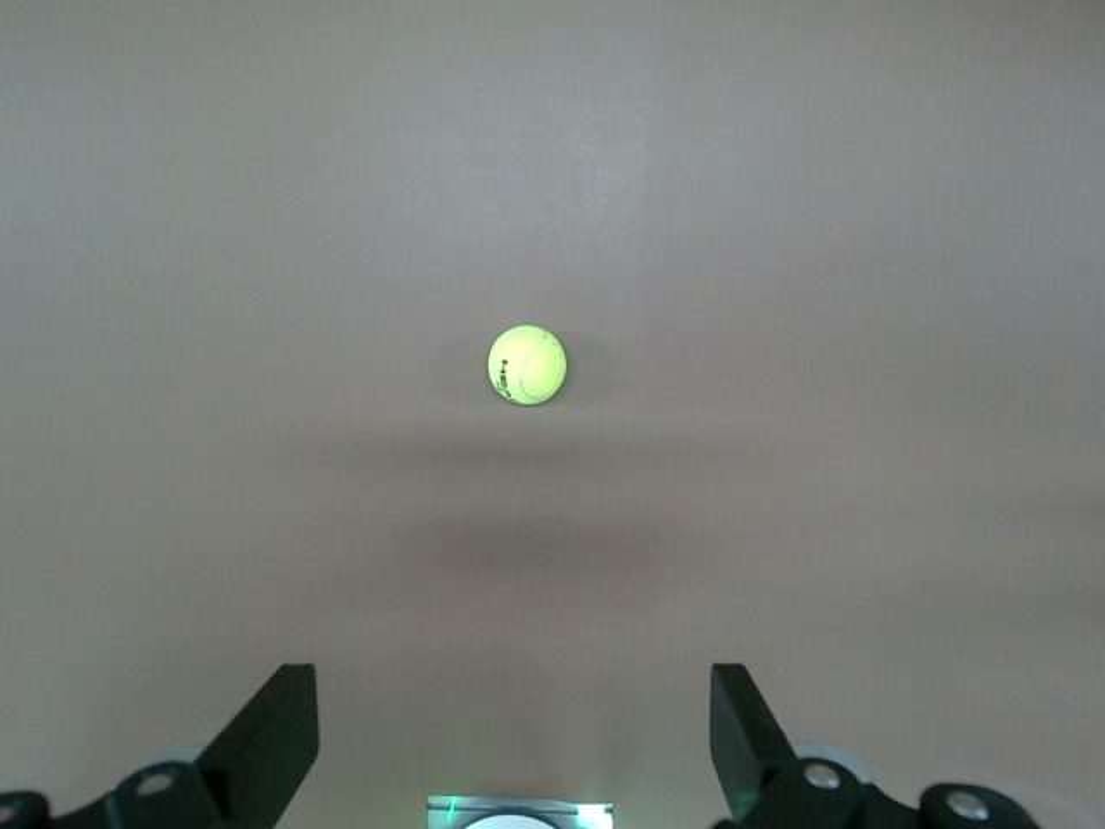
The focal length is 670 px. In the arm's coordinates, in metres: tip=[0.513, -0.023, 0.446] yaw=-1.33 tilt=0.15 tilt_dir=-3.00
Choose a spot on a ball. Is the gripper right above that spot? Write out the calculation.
Ball: at (527, 367)
Spot straight below the gripper: (552, 382)
Offset right in the picture ≈ -0.020 m
Offset up in the picture ≈ 0.015 m
Picture right, in the arm's axes = (cos(yaw), sin(yaw)) = (cos(-1.33), sin(-1.33)) = (0.238, -0.971)
Picture up, in the arm's axes = (-sin(yaw), cos(yaw)) = (0.971, 0.238)
Move = offset right × picture right + offset up × picture up = -0.020 × (0.238, -0.971) + 0.015 × (0.971, 0.238) = (0.010, 0.023) m
New position = tip + move = (0.513, -0.023) + (0.010, 0.023) = (0.523, 0.000) m
Length of the move = √(0.010² + 0.023²) = 0.025 m
Lined up (within 0.02 m)? 0.025 ≥ 0.02, so no
